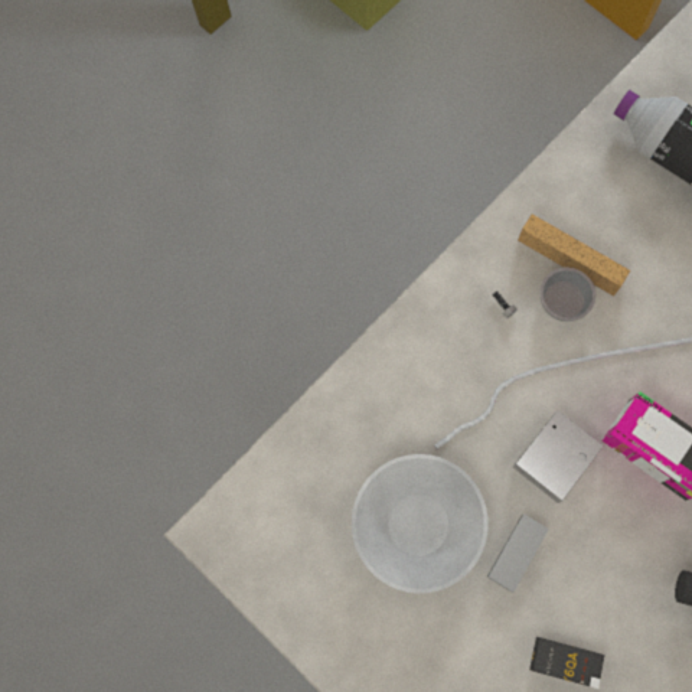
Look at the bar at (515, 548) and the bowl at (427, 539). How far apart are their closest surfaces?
approximately 2.7 cm
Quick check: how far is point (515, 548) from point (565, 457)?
approximately 9.9 cm
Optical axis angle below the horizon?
approximately 74°
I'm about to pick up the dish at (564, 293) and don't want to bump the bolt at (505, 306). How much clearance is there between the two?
approximately 2.5 cm
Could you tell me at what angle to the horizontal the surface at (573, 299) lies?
approximately 0°
